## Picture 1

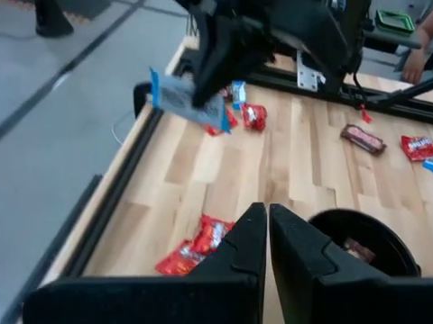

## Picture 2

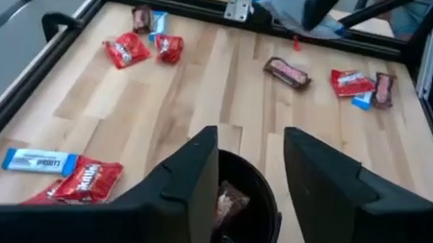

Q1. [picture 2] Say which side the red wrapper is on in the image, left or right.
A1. left

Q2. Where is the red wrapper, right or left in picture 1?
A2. right

